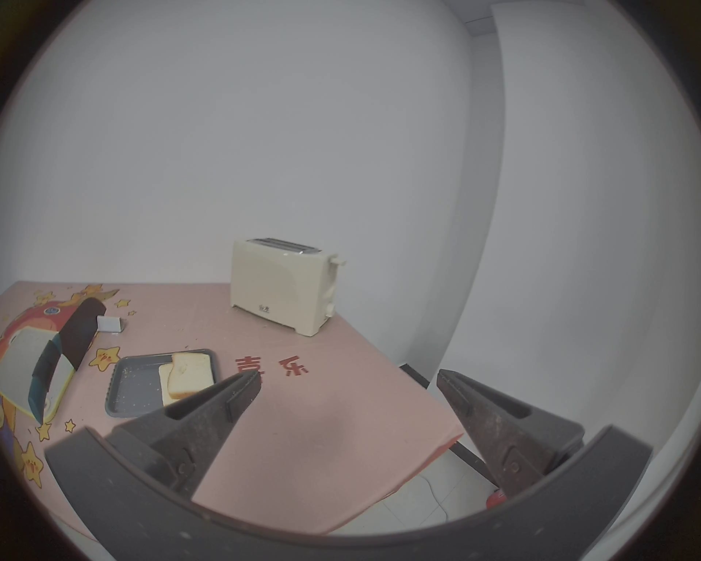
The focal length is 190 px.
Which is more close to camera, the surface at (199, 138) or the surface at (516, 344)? The surface at (199, 138) is the nearer one.
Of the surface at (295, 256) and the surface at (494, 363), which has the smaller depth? The closer one is the surface at (295, 256).
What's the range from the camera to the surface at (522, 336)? That's 60 centimetres.
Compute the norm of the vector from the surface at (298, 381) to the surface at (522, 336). About 87 centimetres, straight-line.
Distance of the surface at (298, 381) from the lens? The camera is 26 centimetres from the surface at (298, 381).
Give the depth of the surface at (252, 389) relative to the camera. Roughly 8 centimetres.
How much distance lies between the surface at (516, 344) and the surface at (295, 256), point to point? About 91 centimetres apart.
